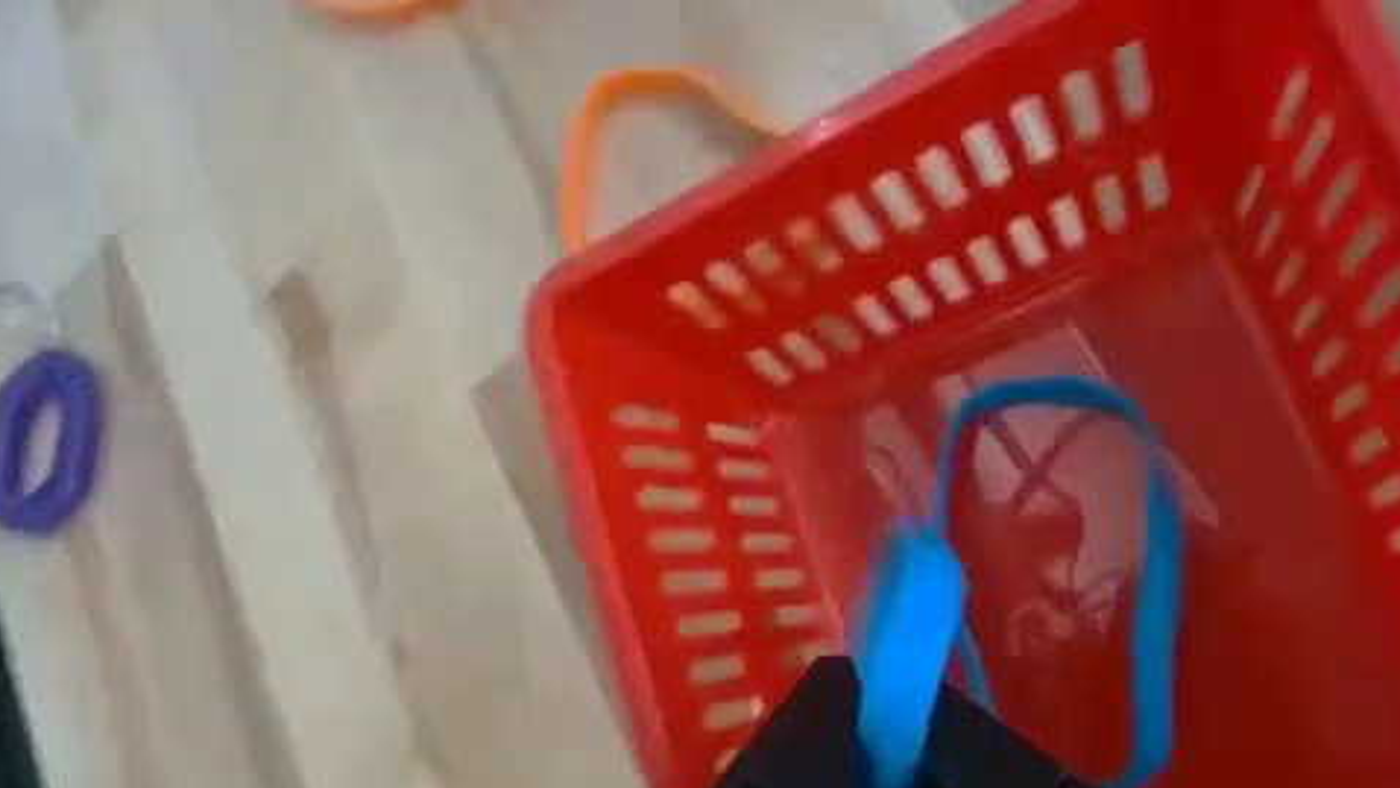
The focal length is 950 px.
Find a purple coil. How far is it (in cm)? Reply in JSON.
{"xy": [54, 379], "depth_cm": 27.7}
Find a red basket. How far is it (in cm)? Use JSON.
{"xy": [1140, 194], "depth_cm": 14.8}
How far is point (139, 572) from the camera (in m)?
0.261
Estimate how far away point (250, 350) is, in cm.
24.9
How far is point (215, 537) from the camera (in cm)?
25.0
